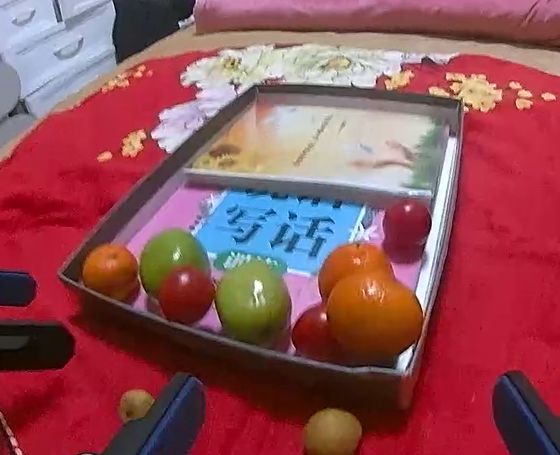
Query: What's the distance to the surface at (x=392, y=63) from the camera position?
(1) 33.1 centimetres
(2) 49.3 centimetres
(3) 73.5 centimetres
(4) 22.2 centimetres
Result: (2)
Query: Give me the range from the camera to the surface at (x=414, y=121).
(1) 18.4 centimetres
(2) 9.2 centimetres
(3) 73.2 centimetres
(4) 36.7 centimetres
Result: (4)
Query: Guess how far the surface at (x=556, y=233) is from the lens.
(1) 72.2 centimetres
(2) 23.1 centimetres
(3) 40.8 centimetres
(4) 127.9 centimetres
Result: (2)
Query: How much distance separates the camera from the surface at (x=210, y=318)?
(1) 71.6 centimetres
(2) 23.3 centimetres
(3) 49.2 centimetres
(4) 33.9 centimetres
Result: (2)
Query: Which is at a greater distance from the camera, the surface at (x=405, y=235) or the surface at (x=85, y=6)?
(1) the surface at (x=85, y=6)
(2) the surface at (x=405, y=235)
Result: (1)
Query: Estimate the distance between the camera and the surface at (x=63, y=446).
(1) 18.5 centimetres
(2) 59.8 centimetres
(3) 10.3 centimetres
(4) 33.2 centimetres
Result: (1)
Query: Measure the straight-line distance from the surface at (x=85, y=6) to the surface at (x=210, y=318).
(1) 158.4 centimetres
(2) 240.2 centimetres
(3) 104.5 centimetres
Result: (1)
